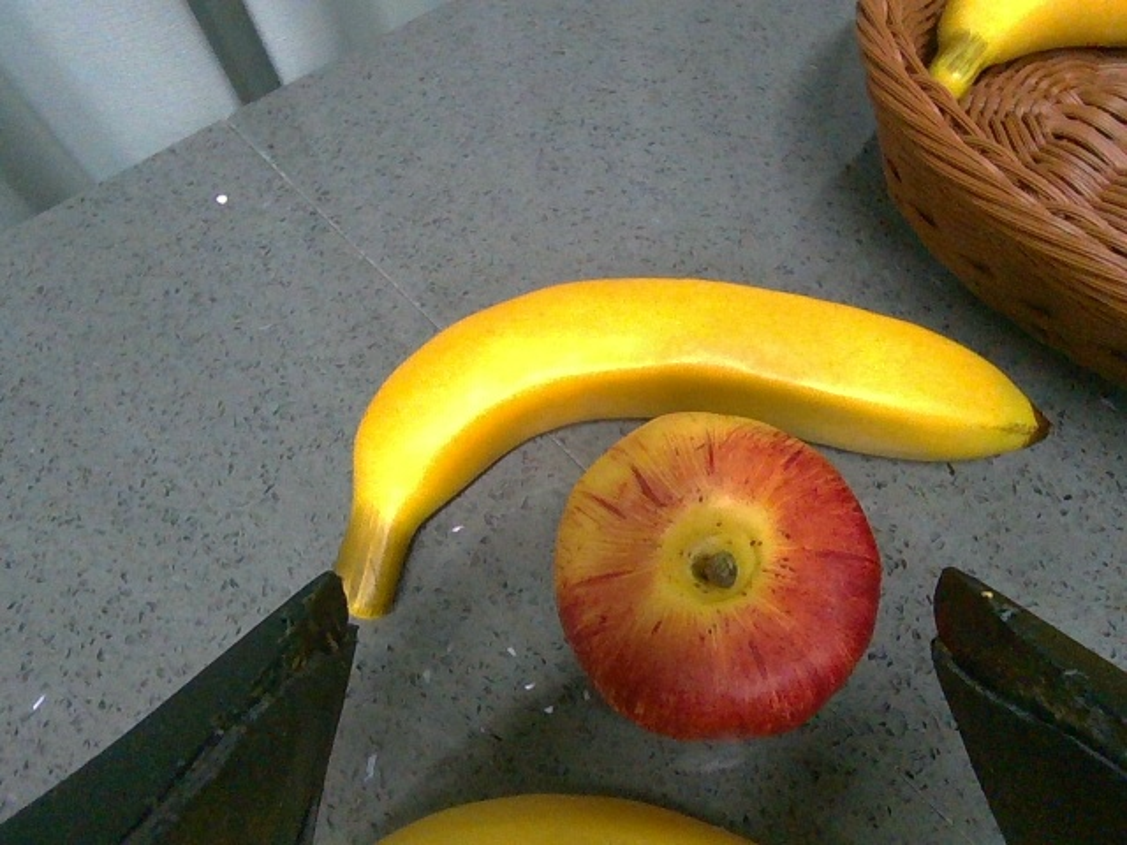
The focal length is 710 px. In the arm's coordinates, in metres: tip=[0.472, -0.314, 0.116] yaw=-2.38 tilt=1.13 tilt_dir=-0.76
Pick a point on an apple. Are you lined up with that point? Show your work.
Apple: pixel (719, 574)
Where the gripper would land if lowered vertically: (624, 649)
Gap right in the image ≈ 0.018 m
Gap up in the image ≈ 0.012 m
Image right, in the arm's axes = (cos(yaw), sin(yaw)) = (cos(-2.38), sin(-2.38)) = (-0.724, -0.690)
Image up, in the arm's axes = (-sin(yaw), cos(yaw)) = (0.690, -0.724)
Move = gap right · image right + gap up · image up = 0.018 · (-0.724, -0.690) + 0.012 · (0.690, -0.724) = (-0.005, -0.021) m
Target = tip + move = (0.472, -0.314) + (-0.005, -0.021) = (0.467, -0.335) m
Distance to move = √((-0.005)² + (-0.021)²) = 0.022 m
Lined up (within 0.02 m)? 0.022 ≥ 0.02, so no
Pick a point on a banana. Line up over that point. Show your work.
Banana: pixel (687, 360)
Where the gripper would land if lowered vertically: (624, 649)
Gap right in the image ≈ 0.021 m
Gap up in the image ≈ 0.081 m
Image right, in the arm's axes = (cos(yaw), sin(yaw)) = (cos(-2.38), sin(-2.38)) = (-0.724, -0.690)
Image up, in the arm's axes = (-sin(yaw), cos(yaw)) = (0.690, -0.724)
Move = gap right · image right + gap up · image up = 0.021 · (-0.724, -0.690) + 0.081 · (0.690, -0.724) = (0.041, -0.073) m
Target = tip + move = (0.472, -0.314) + (0.041, -0.073) = (0.513, -0.387) m
Distance to move = √(0.041² + (-0.073)²) = 0.084 m
Lined up before the move (within 0.02 m)? 0.084 ≥ 0.02, so no
